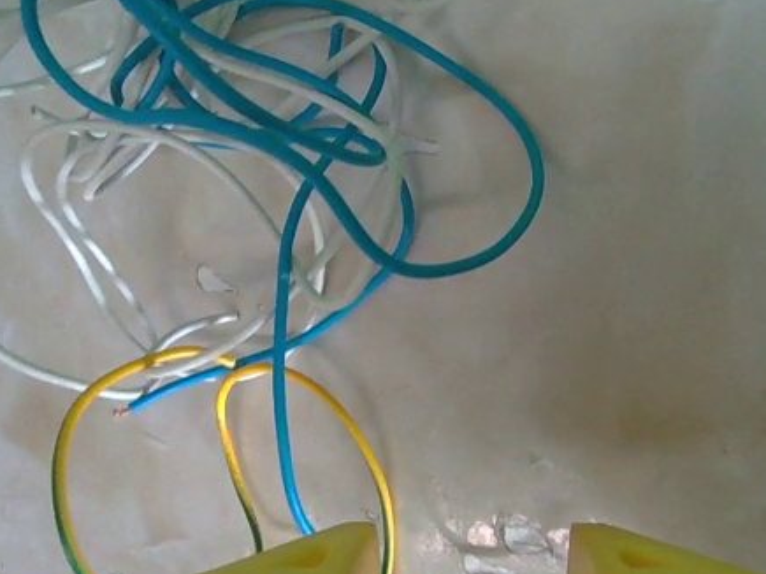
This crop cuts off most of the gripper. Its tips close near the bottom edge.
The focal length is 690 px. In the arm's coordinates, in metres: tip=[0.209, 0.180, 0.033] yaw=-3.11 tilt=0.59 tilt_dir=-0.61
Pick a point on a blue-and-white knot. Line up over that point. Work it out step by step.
Blue-and-white knot: pixel (146, 9)
Where the gripper would land: (544, 495)
Error right in the picture ~ -0.048 m
Error up in the picture ~ 0.076 m
Picture right, in the arm's axes = (cos(yaw), sin(yaw)) = (cos(-3.11), sin(-3.11)) = (-1.000, -0.032)
Picture up, in the arm's axes = (-sin(yaw), cos(yaw)) = (0.032, -1.000)
Move = error right * picture right + error up * picture up = -0.048 * (-1.000, -0.032) + 0.076 * (0.032, -1.000) = (0.050, -0.074) m
Goal = tip + move = (0.209, 0.180) + (0.050, -0.074) = (0.259, 0.106) m
Length of the move = sqrt(0.050**2 + (-0.074)**2) = 0.089 m
Lined up already (within 0.02 m)? 0.089 >= 0.02, so no
